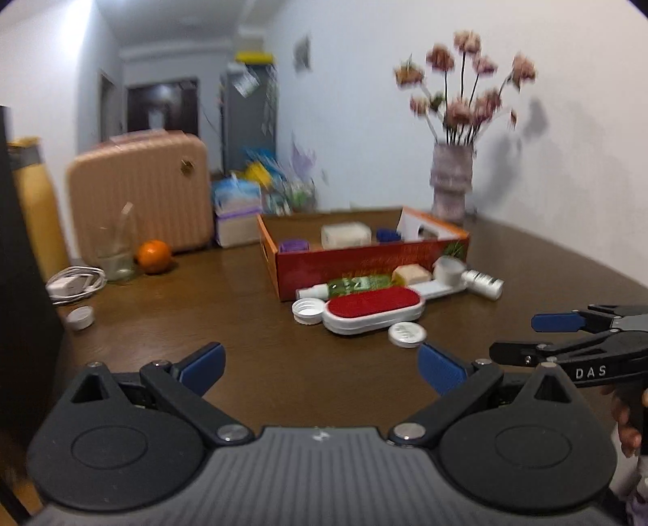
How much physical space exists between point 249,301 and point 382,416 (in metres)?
0.251

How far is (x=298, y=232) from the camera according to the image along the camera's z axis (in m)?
0.612

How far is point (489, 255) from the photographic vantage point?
1.942ft

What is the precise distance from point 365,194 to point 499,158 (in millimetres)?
897

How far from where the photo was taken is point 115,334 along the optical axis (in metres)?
0.322

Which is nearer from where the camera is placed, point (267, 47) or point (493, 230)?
point (493, 230)

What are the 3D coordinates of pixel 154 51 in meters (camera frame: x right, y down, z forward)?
(-2.497, -3.219, 3.060)

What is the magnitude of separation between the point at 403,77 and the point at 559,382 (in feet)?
2.251

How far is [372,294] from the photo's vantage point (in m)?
0.376

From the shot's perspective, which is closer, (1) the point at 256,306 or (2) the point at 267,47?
(1) the point at 256,306

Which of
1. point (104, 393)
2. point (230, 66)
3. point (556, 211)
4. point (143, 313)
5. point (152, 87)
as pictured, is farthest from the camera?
point (152, 87)

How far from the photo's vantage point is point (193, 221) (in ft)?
1.831

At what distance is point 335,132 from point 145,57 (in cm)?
377.3

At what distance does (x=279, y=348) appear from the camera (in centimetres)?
32.2

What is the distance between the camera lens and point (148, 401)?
3.19 inches

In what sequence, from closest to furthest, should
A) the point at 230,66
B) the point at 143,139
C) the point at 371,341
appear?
the point at 371,341, the point at 143,139, the point at 230,66

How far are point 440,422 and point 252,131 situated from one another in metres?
3.262

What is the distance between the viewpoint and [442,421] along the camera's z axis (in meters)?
0.064

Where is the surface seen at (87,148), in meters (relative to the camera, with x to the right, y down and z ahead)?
(-2.271, -1.174, 2.076)

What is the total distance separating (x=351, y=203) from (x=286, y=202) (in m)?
0.632

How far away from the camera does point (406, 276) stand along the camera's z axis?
1.367 ft

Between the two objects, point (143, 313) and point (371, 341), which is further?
point (143, 313)

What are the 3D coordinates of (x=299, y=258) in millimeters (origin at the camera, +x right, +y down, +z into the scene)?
(-30, -15, 391)
